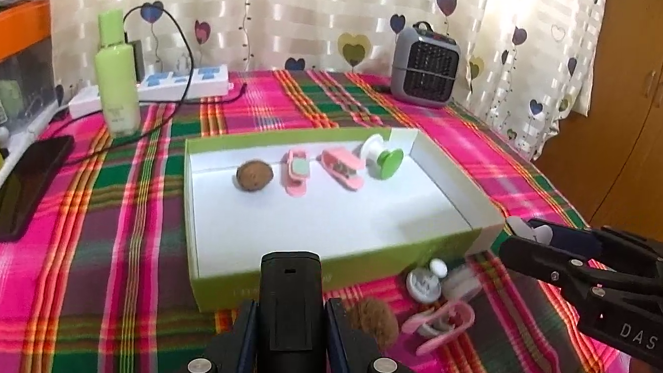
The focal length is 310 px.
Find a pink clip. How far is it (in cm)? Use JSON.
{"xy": [338, 162], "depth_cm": 26.2}
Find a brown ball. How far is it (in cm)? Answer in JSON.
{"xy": [371, 314], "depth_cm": 15.5}
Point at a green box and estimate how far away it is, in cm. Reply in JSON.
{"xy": [473, 216], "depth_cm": 24.3}
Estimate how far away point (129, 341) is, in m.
0.155
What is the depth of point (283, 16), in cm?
45.9
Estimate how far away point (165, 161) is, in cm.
27.7
